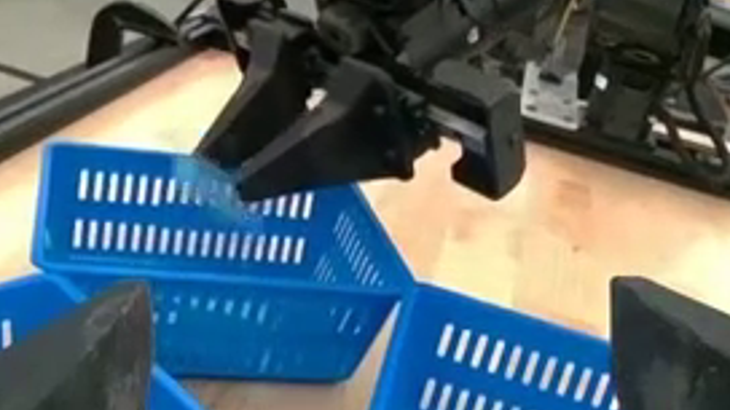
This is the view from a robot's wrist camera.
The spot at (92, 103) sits 597 millimeters from the camera.
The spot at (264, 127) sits 407 millimeters from the camera.
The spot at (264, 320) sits 355 millimeters from the camera.
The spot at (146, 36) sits 729 millimeters from the camera.
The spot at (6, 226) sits 438 millimeters from the camera.
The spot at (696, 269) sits 599 millimeters from the camera.
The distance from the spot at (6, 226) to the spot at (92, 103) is 180 millimeters.
